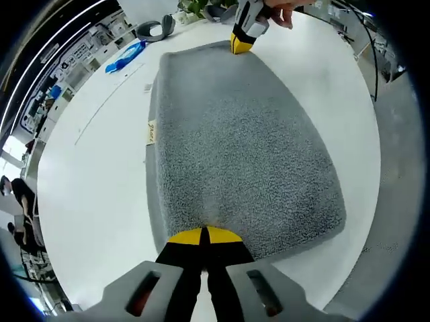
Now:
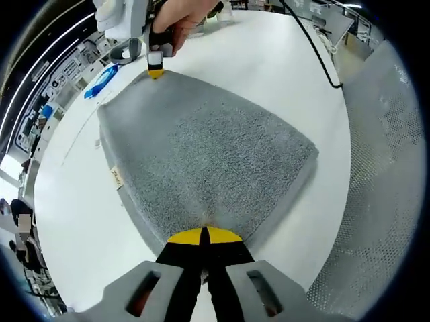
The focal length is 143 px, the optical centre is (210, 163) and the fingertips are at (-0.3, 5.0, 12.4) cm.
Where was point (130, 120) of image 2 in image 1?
[189, 84]
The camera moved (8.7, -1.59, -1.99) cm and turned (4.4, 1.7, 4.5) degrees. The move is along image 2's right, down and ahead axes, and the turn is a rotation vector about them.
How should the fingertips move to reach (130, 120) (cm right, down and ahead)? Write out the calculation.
In image 1: (189, 84)
Lens distortion: too large to triangulate
Estimated depth ≈ 18.7 cm
Right of the camera ≈ -12.2 cm
Down from the camera ≈ -6.6 cm
Offset = (right, down, depth) - fingertips = (-12.2, -6.6, 18.7) - (-0.3, 5.0, 12.4) = (-11.9, -11.6, 6.3) cm
Would the fingertips close on that exact spot? no
